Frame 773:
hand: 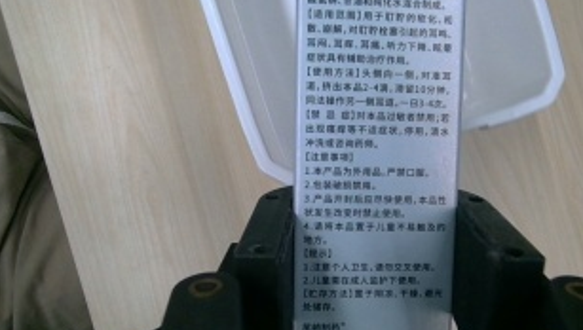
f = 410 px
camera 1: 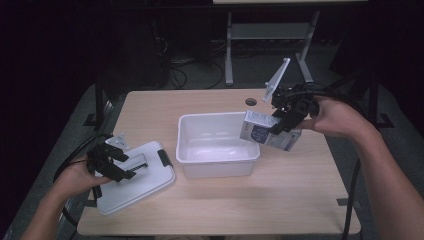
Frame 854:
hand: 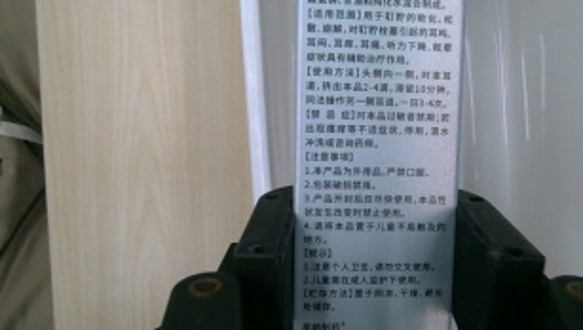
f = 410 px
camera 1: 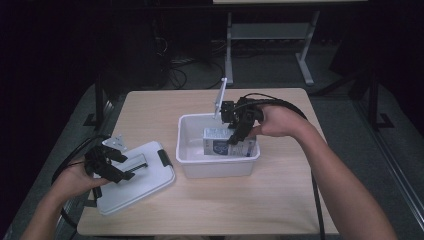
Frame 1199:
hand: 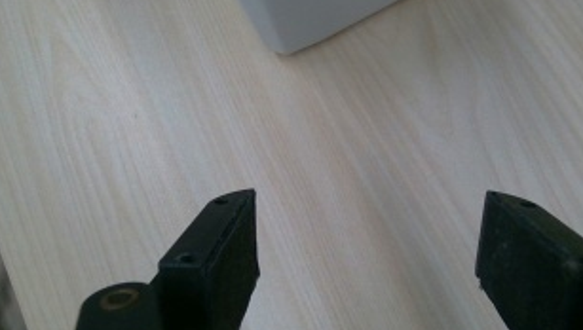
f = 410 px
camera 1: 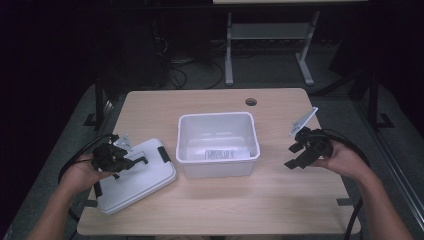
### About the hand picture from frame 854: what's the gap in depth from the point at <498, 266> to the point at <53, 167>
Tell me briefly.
Something like 23.1 cm.

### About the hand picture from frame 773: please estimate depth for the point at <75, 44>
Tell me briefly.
34.5 cm.

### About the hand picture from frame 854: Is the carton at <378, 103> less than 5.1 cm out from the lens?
no

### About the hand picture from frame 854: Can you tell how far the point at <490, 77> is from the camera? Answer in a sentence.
That's 29.1 cm.

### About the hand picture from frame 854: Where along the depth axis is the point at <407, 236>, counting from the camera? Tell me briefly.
Around 8.7 cm.

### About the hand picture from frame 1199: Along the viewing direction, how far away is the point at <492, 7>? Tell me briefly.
About 21.3 cm.

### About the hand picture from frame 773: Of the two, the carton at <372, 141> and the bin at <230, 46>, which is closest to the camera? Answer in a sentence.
The carton is closer to the camera.

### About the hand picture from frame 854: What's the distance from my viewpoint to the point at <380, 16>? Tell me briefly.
Maybe 8.7 cm.

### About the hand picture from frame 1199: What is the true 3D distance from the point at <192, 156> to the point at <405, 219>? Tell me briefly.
Roughly 11.5 cm.

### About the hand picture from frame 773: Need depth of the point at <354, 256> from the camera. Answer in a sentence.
It's roughly 8.9 cm from the lens.

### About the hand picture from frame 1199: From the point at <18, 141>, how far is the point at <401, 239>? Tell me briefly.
Around 21.2 cm.

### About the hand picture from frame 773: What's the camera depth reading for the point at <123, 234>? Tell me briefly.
Close to 33.7 cm.

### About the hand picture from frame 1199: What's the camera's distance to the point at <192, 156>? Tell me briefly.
22.2 cm from the camera.

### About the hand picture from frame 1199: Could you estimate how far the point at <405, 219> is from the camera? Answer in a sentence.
That's 20.2 cm.

